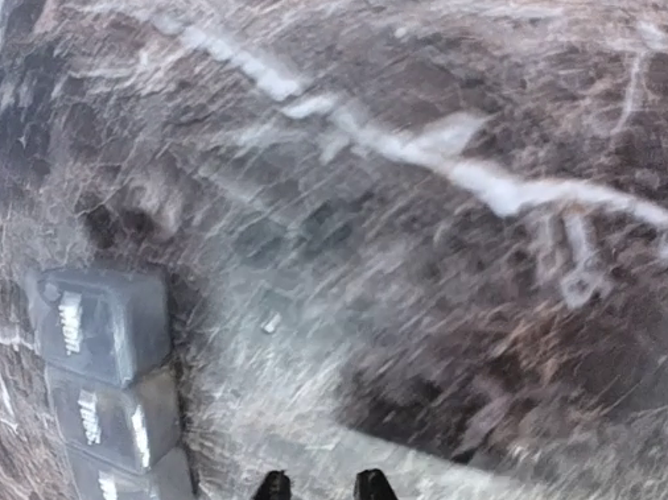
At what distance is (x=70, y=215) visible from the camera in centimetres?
12.8

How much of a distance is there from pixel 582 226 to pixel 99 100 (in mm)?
131

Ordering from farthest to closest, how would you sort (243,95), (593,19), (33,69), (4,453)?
1. (4,453)
2. (33,69)
3. (243,95)
4. (593,19)

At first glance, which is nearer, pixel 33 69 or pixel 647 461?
pixel 647 461

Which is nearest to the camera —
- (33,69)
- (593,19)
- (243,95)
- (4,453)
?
(593,19)

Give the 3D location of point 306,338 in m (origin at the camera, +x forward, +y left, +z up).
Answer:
(0.109, 0.007, -0.022)

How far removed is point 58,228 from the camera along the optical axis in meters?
0.13

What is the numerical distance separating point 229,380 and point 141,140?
7.0 cm

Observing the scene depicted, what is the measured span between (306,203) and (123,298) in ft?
0.16

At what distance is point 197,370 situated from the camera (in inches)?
4.78

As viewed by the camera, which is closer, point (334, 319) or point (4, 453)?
point (334, 319)

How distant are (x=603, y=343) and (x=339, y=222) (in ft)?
0.22

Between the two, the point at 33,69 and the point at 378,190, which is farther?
the point at 33,69

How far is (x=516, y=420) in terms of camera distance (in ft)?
0.31

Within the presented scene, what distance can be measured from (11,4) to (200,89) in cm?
10.6

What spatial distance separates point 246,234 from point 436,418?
0.211ft

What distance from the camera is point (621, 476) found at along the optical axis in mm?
89

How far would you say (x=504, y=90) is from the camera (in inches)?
3.34

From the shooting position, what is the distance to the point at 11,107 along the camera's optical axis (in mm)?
131

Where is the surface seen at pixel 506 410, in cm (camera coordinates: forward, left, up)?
(9.6, -4.1, -3.7)

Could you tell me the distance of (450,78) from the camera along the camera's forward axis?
8.8 centimetres

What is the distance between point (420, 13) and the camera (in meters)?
0.09

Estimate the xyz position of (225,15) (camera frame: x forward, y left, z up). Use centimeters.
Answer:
(10.0, 2.7, 5.9)
